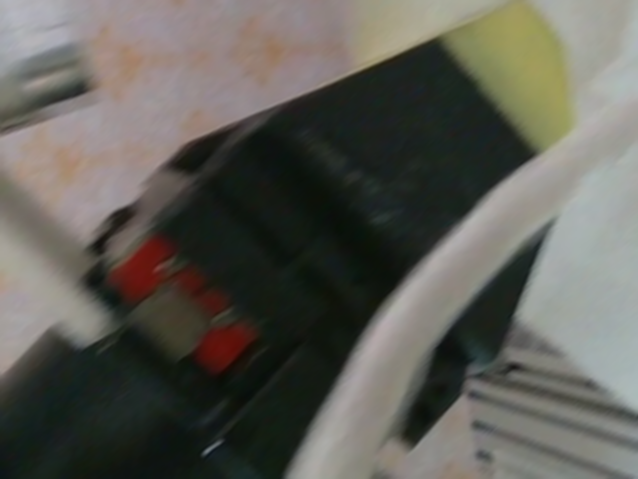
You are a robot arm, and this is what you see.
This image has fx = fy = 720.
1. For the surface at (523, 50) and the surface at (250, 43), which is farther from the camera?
The surface at (250, 43) is further away.
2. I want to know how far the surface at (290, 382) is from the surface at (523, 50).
~7.3 cm
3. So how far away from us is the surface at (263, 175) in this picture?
11.5 cm or so.
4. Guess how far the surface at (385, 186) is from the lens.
It's roughly 11.7 cm from the lens.
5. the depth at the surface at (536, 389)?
61.0 cm from the camera.
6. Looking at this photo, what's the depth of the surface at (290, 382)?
Looks like 9.4 cm.
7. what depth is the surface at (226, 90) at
Roughly 58.6 cm from the viewpoint.
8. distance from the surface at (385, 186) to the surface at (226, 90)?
About 49.0 cm apart.
